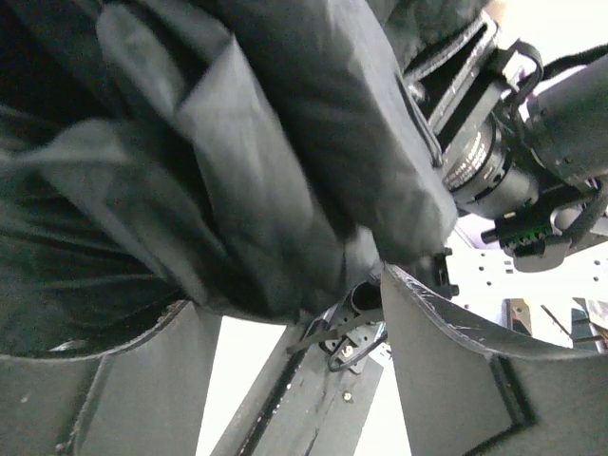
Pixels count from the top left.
Prompt: ok so the spot at (x=316, y=435) and the spot at (x=227, y=86), which one is further away from the camera in this shot
Use a full sentence.
Response: Measured from the camera, the farther of the spot at (x=316, y=435) and the spot at (x=227, y=86) is the spot at (x=316, y=435).

Prompt: Is the spot at (x=496, y=136) in excess of 12 cm from the lens?
Response: yes

Prompt: Which of these two is further from the camera: the spot at (x=556, y=142), the spot at (x=250, y=120)? Use a full sentence.
Response: In this photo, of the spot at (x=556, y=142) and the spot at (x=250, y=120), the more distant one is the spot at (x=556, y=142).

Prompt: Is the separation between the spot at (x=82, y=438) and the camera under 3.3 cm?
Response: no

Prompt: What's the camera depth reading for the spot at (x=224, y=92)? Use a full sentence.
Response: The distance between the lens and the spot at (x=224, y=92) is 7.8 cm.

Prompt: Please determine how far apart the spot at (x=224, y=92) and the spot at (x=496, y=136) are. Use a full sentence.
Response: As the crow flies, the spot at (x=224, y=92) to the spot at (x=496, y=136) is 17.0 cm.

Prompt: Could you work out the distance between the spot at (x=556, y=142) and the spot at (x=316, y=435)? Use a full sentence.
Response: The distance of the spot at (x=556, y=142) from the spot at (x=316, y=435) is about 38.2 cm.

Prompt: Compute the norm of the vector from the spot at (x=250, y=120) to the spot at (x=227, y=86). Use a full sentence.
Response: The real-world distance between the spot at (x=250, y=120) and the spot at (x=227, y=86) is approximately 0.9 cm.

